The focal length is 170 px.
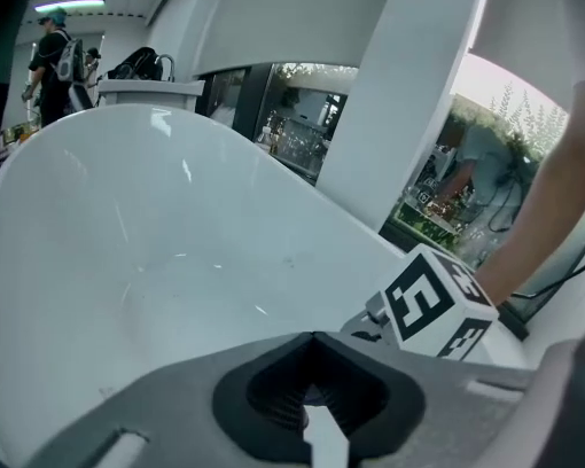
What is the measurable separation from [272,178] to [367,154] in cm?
26.9

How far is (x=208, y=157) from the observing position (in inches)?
23.77

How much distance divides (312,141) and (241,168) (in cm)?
96.5

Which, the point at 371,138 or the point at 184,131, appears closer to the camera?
the point at 371,138

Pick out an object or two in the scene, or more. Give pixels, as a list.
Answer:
- white pillar [406,96]

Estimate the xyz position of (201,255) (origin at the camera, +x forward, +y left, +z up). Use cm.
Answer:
(65.5, 36.3, -7.9)

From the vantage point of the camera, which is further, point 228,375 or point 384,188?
point 384,188

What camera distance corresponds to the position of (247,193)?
1.837 feet

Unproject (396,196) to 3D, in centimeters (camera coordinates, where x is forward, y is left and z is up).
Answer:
(37.2, -24.7, 9.5)

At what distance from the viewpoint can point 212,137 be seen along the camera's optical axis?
0.597 meters

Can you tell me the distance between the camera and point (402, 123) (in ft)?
1.005

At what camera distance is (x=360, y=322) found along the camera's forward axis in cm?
17.8

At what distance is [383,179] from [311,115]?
1180mm

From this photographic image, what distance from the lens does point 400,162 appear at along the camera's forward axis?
0.333 m

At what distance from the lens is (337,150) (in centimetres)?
42.4

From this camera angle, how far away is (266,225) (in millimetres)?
539

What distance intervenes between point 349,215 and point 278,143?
138.0cm

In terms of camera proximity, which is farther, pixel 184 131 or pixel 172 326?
pixel 184 131
